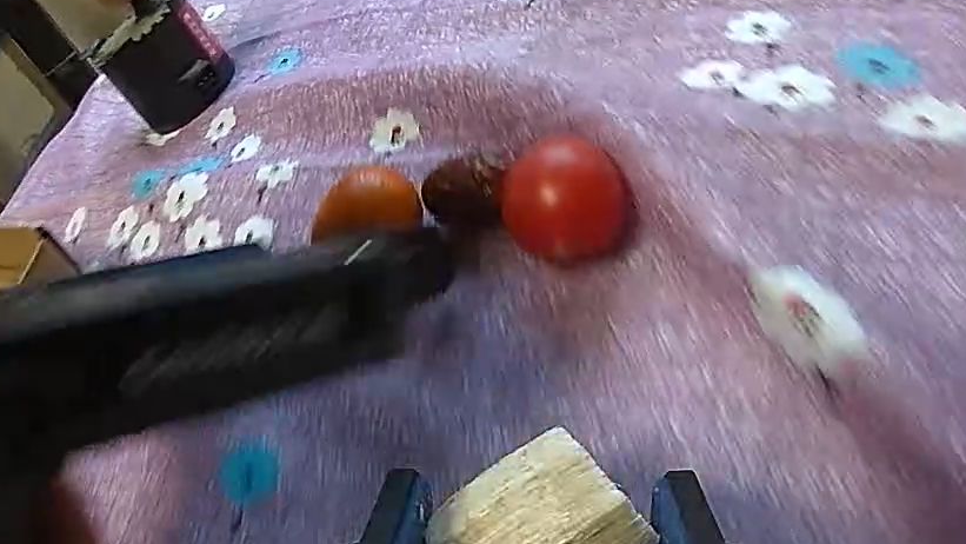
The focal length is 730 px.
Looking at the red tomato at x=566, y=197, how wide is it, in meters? 0.030
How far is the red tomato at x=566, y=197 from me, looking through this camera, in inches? 6.5
